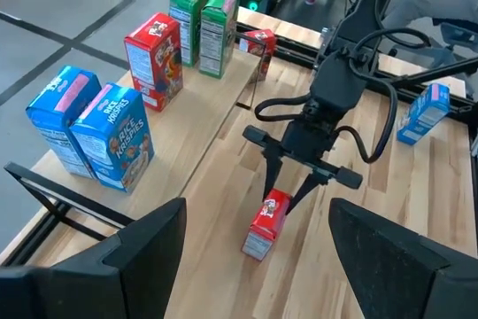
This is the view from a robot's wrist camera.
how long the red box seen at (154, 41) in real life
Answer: 5.1 in.
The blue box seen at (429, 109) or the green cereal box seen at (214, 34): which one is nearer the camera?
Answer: The green cereal box.
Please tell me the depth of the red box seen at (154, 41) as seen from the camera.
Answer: 14.4 in.
